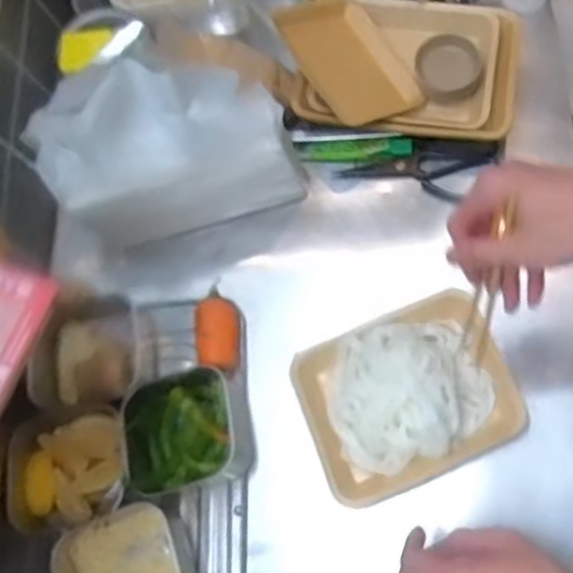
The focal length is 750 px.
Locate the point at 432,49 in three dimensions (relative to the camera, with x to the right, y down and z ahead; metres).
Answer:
(0.162, -0.266, 0.807)

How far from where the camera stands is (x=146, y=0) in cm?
94.5

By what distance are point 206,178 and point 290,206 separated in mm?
136

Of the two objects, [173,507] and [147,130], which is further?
[173,507]

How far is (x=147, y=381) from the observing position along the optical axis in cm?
82.0

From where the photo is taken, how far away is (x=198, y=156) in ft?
2.41

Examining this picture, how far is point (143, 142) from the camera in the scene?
0.71 m

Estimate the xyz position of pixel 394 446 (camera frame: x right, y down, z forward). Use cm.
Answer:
(10.8, 15.6, 74.0)

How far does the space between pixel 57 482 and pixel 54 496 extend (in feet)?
0.04

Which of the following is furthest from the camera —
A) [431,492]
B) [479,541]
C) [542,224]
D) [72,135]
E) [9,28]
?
[9,28]

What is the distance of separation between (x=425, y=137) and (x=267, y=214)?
0.20m

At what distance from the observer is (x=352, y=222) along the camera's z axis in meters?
0.88

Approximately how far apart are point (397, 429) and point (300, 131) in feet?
1.18

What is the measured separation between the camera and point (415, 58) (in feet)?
2.75

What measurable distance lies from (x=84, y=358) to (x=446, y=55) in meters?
0.50

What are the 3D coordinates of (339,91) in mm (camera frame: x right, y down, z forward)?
(60, -217, 821)

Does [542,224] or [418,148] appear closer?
[542,224]

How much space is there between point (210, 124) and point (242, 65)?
167 mm

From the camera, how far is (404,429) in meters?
0.73

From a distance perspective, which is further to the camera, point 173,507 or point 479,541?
point 173,507

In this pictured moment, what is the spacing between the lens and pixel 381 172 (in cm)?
85.0

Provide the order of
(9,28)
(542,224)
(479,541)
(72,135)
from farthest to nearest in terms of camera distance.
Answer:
1. (9,28)
2. (72,135)
3. (479,541)
4. (542,224)

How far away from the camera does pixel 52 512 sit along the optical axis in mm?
813
